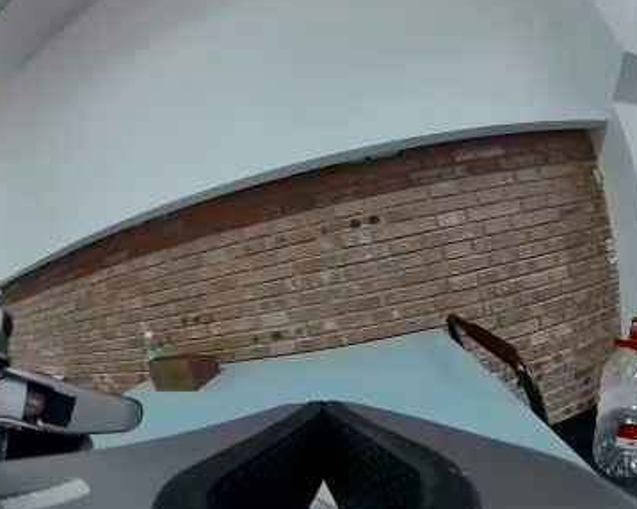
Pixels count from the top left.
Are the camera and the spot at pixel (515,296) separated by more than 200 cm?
No
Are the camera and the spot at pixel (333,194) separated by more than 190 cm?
No
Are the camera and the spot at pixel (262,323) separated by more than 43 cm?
Yes
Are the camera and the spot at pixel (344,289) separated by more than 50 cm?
Yes
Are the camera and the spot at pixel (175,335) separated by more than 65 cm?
Yes
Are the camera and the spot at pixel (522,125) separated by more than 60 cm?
Yes
